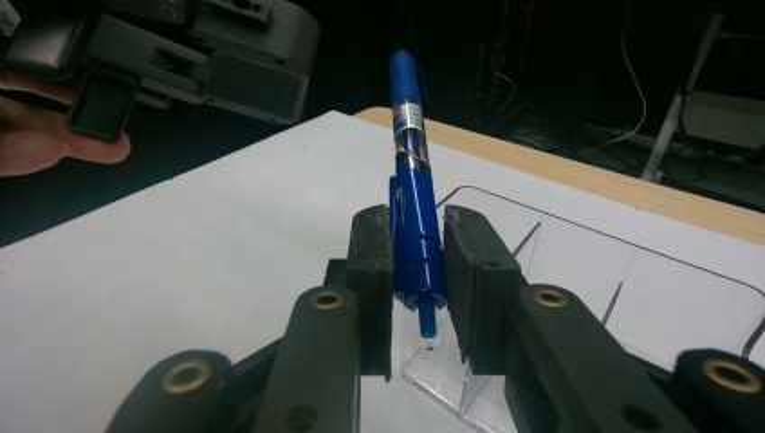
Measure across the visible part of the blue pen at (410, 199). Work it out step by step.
Actual size ≈ 1.1 cm
Opposite edges: (390, 202), (433, 197)
Size in pixels = √((433 - 390)² + (202 - 197)²) = 43 px
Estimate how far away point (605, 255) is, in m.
0.17
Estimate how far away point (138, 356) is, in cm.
24.4
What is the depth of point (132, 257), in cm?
32.0
